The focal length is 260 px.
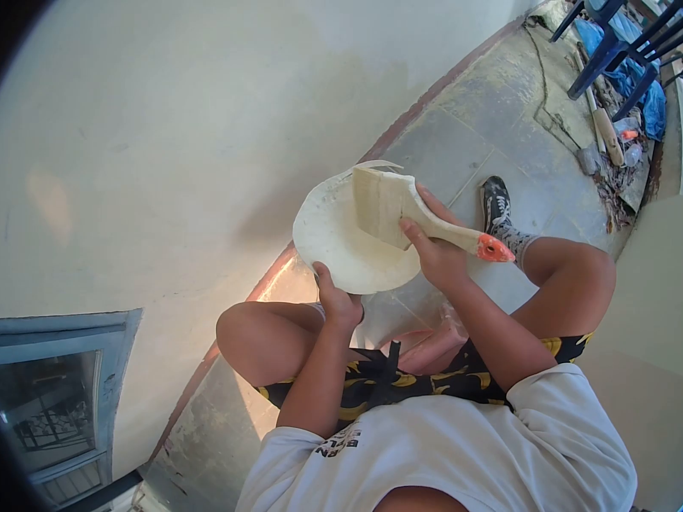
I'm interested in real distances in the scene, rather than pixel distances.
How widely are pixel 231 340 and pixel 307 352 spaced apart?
127 millimetres

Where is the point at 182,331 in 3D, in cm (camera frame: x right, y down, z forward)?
(-40.4, 18.7, 55.5)

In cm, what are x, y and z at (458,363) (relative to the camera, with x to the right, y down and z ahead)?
(21.3, 20.1, 42.4)

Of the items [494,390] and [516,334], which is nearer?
[516,334]

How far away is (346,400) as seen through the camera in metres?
0.393

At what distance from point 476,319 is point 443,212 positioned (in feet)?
0.467

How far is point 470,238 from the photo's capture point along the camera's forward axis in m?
0.256

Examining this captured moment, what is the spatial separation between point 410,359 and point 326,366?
26.7cm

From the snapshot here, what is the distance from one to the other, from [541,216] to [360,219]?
0.694 m

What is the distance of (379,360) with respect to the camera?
18.73 inches

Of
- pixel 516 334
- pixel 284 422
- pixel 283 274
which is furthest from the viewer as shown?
pixel 283 274

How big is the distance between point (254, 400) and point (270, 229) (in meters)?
0.694

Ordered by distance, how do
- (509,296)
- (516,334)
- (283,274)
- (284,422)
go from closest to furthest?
(516,334) → (284,422) → (509,296) → (283,274)

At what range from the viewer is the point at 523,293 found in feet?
2.124

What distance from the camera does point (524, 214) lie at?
0.683 m

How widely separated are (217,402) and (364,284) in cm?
95.0

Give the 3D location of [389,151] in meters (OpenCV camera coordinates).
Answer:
(0.149, -0.337, 0.790)

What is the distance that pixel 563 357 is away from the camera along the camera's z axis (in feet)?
0.929

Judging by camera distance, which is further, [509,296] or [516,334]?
[509,296]

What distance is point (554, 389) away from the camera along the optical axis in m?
0.196

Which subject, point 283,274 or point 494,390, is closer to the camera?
point 494,390

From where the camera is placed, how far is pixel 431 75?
59.8 cm

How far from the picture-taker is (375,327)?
0.780m
